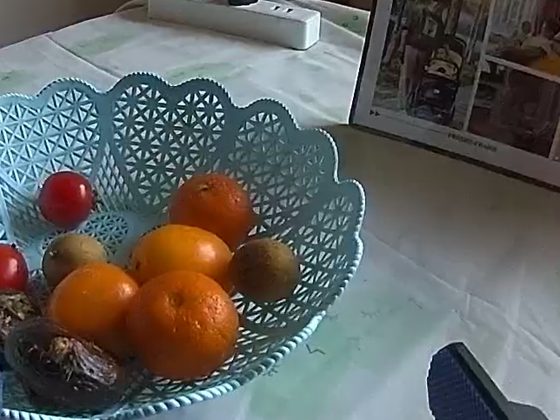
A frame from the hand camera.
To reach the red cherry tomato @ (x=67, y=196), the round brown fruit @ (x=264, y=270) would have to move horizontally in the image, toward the left.
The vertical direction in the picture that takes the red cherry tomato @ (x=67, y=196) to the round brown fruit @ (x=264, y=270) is down.
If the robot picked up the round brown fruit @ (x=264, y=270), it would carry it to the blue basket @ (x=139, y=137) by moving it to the left in the frame.
